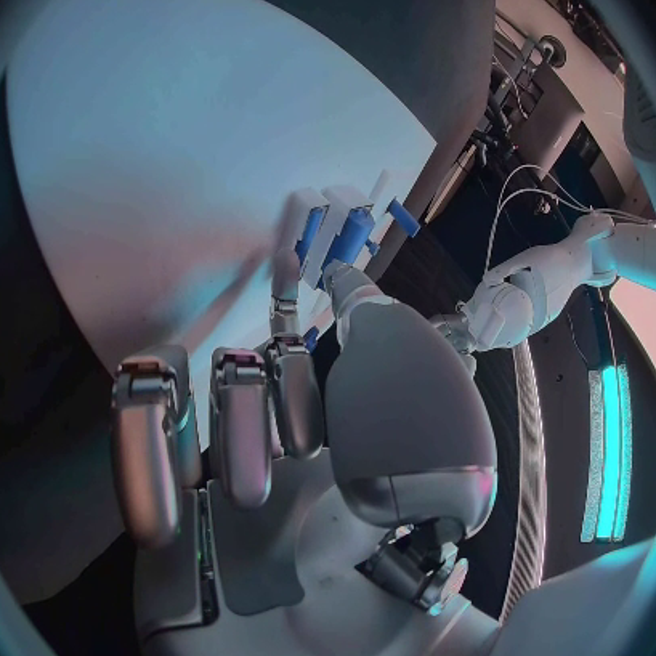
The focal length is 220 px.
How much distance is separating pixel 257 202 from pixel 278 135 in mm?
28

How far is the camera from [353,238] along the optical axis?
0.145m

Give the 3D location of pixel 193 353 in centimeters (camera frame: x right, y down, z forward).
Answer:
(-8.6, 1.3, 12.2)

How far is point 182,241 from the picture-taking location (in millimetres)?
71

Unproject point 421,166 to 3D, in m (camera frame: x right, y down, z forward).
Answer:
(0.135, -0.184, 0.261)

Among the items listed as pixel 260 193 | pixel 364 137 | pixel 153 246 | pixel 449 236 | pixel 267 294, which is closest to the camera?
pixel 153 246

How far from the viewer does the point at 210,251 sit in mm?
88

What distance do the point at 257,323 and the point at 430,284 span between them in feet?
6.213

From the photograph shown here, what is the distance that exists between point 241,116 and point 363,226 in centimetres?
9.8

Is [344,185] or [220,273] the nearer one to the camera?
[220,273]

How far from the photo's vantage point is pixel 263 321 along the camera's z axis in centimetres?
18.6

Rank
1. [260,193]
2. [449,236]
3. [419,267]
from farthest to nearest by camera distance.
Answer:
[449,236]
[419,267]
[260,193]

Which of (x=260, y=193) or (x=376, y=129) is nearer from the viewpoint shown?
(x=260, y=193)

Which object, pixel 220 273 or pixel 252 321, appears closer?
pixel 220 273

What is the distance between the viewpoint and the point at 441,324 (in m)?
0.346

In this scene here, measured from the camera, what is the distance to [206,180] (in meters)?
0.064

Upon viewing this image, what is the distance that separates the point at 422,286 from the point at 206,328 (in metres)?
1.794

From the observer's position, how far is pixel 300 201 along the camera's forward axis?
0.109m

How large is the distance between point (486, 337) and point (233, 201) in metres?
0.372

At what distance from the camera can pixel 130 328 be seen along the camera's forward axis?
0.070 metres

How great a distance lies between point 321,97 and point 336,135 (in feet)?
0.086

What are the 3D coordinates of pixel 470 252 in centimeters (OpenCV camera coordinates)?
(192.3, -80.3, 248.7)

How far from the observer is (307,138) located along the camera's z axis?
90 millimetres
